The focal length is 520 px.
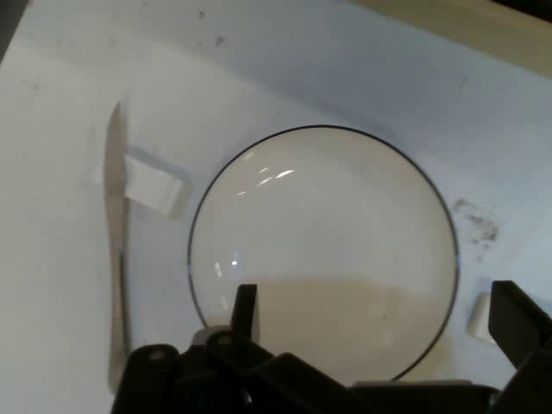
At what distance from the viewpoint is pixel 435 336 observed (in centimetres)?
34.0

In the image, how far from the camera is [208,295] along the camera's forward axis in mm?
378

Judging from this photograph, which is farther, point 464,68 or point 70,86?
point 70,86

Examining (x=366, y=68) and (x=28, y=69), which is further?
(x=28, y=69)

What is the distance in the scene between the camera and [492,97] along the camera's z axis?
0.368 m

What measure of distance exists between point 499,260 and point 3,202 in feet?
1.285

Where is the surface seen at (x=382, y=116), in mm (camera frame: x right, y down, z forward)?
(78, -66, 383)

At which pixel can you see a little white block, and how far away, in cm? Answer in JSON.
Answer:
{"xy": [480, 315], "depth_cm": 34.9}

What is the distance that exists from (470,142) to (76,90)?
31.7cm

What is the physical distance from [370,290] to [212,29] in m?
0.239

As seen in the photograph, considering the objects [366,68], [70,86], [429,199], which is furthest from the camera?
[70,86]

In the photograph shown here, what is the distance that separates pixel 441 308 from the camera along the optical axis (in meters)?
0.344

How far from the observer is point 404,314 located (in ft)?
1.162

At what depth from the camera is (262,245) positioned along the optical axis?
1.264ft

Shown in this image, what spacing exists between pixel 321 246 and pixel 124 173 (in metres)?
0.167

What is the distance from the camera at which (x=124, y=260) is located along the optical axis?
41.4 centimetres

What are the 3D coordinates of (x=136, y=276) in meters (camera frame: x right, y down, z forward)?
(-0.110, 0.055, 0.410)

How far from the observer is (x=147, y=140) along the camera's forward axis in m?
0.423
